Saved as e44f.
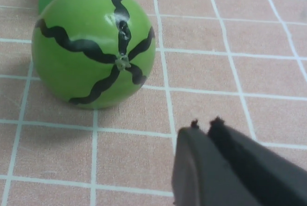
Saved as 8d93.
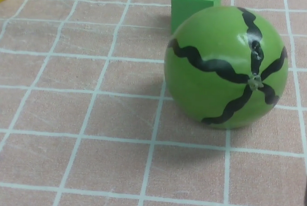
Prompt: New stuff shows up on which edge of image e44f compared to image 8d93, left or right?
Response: right

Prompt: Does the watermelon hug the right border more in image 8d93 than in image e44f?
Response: yes

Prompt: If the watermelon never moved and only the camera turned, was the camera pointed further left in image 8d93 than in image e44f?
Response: yes

